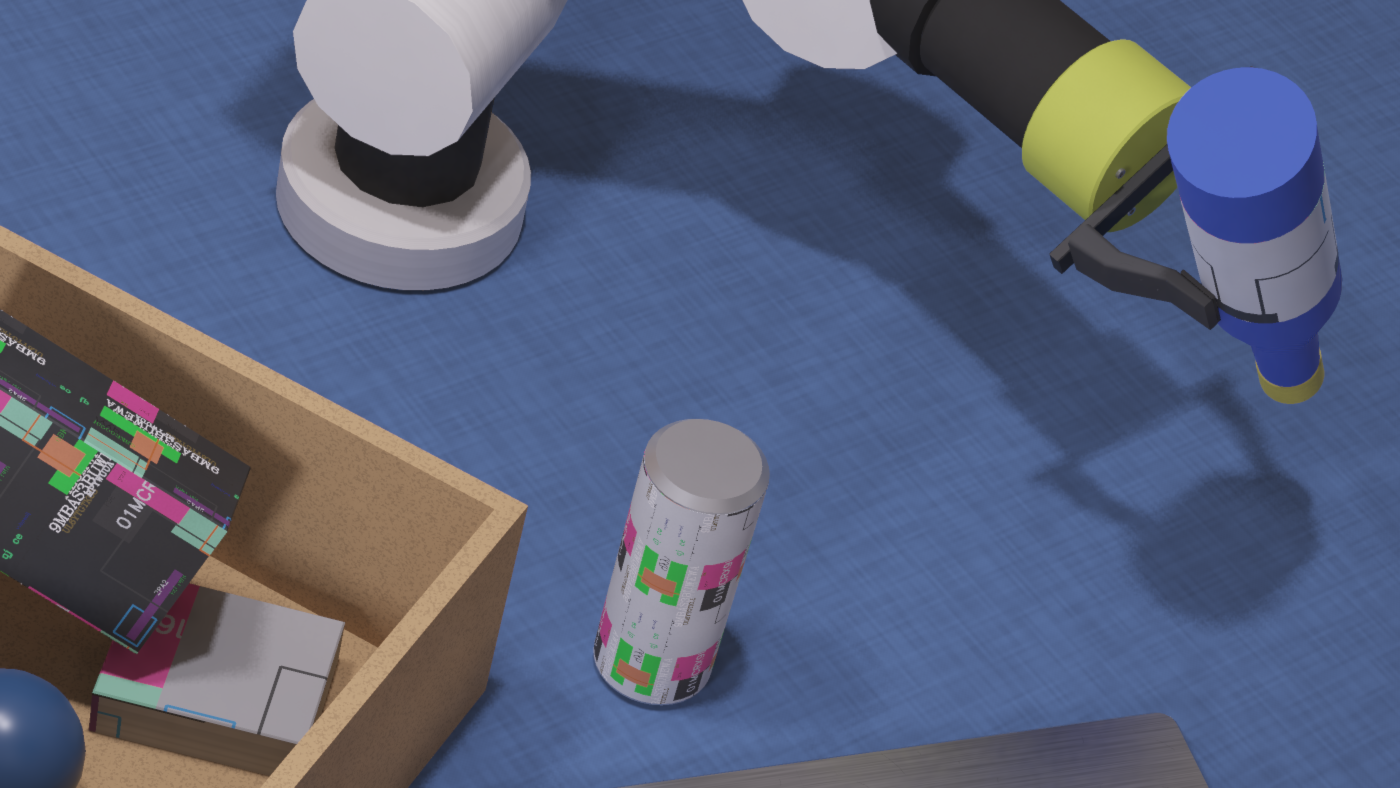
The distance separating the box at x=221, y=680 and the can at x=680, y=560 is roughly 0.6 ft.
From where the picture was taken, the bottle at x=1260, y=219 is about 4.5 ft away.
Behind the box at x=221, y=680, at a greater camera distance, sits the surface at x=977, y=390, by 0.8 ft.
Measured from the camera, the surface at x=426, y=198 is 5.3 ft away.
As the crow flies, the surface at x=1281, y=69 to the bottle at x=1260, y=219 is 1.8 ft.
